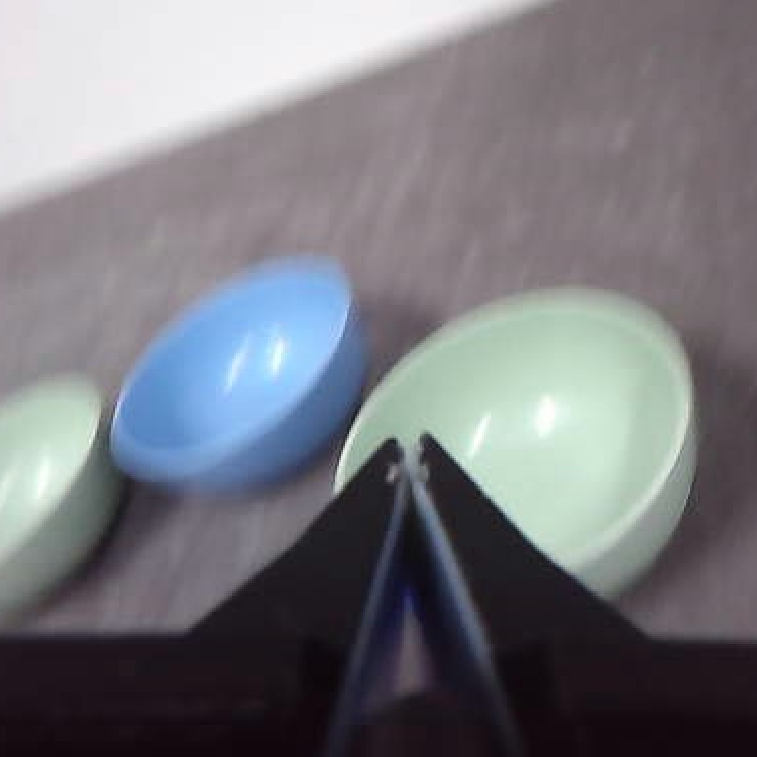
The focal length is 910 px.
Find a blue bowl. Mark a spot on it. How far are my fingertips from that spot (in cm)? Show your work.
Where the fingertips would meet: pixel (408, 461), depth ≈ 13.4 cm
Blue bowl: pixel (245, 374), depth ≈ 50.9 cm
Forward = object depth − fingertip depth = 50.9 − 13.4 = 37.5 cm
Right of the fingertips ≈ -9.2 cm
Down from the fingertips ≈ 2.4 cm
Total distance = √(forward² + right² + down²) = √(37.5² + (-9.2)² + 2.4²) = 38.7 cm
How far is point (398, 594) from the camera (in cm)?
11.4
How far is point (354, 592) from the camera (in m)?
0.087
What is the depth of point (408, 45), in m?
0.809
